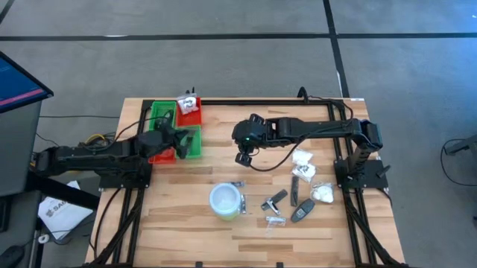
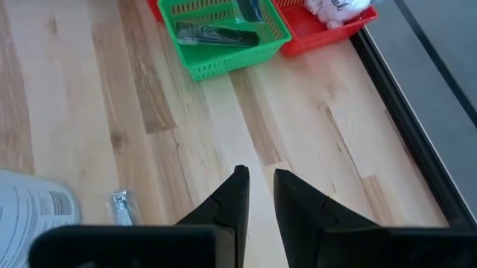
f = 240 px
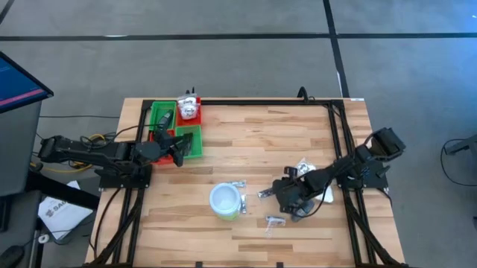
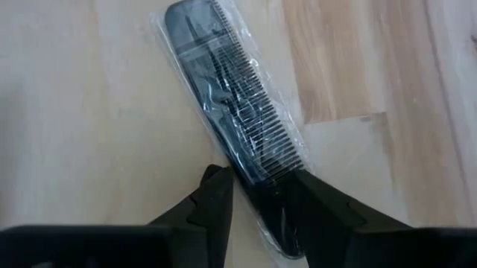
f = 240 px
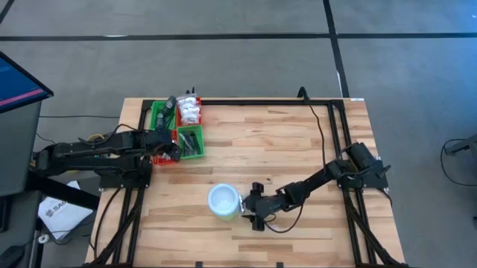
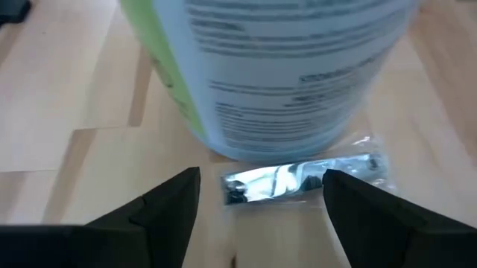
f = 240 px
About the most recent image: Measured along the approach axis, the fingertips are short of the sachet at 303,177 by 1 centimetre.
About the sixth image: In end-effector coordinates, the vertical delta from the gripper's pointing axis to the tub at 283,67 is 5 centimetres up.
